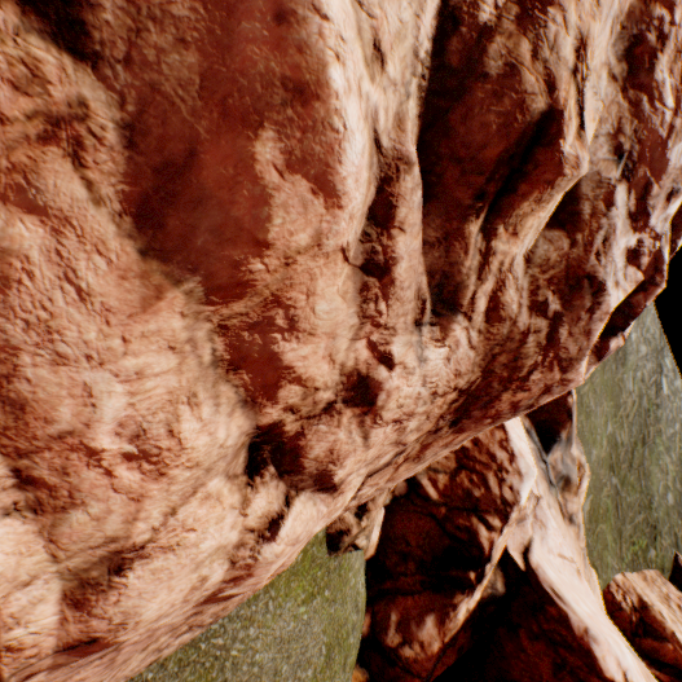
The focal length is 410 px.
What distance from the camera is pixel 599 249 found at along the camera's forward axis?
313 cm

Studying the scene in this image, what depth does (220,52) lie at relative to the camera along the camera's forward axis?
1.54 m

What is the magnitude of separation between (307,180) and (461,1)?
3.94 feet

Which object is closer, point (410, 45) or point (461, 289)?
point (410, 45)

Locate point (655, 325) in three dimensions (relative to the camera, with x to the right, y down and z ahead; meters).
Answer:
(24.07, -1.11, 31.79)

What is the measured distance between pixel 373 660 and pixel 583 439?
21438 millimetres

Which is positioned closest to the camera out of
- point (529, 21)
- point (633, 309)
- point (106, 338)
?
point (106, 338)

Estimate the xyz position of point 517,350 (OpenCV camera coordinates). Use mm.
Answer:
(1323, 76, 3115)

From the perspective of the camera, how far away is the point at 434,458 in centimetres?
430

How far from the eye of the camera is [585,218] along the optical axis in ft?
9.98

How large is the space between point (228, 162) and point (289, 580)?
16.1 ft

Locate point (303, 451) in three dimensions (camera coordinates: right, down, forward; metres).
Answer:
(-0.24, 0.71, 2.63)

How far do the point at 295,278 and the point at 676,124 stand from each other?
311cm

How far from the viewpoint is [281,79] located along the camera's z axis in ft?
5.25

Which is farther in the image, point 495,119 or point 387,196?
point 495,119

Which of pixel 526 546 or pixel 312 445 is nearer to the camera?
pixel 312 445

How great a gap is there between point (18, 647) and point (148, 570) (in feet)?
2.10

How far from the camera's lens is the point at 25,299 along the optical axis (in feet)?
5.10

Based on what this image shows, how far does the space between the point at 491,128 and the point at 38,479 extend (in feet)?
9.16

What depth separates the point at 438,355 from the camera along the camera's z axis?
2.82 meters

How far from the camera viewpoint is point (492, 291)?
2.87 meters

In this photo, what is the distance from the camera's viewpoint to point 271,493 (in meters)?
2.62

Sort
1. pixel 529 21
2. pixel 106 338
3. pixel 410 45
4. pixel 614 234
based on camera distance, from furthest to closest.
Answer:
pixel 614 234 → pixel 529 21 → pixel 410 45 → pixel 106 338
